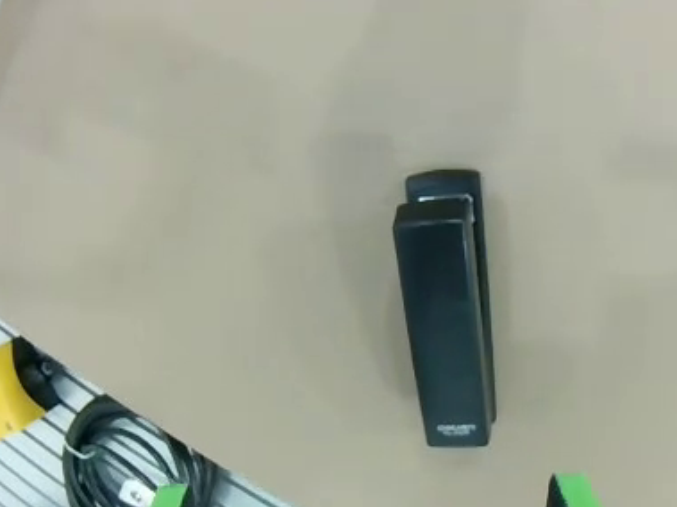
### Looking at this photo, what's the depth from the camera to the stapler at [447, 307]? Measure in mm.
roughly 248 mm

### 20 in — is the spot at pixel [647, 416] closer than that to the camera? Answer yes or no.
yes

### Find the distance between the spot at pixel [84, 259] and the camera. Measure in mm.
roughly 341 mm

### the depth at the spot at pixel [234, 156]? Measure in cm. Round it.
roughly 31 cm

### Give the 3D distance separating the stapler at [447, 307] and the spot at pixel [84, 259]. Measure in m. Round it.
roughly 0.20 m

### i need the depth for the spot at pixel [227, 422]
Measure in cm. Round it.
roughly 34 cm

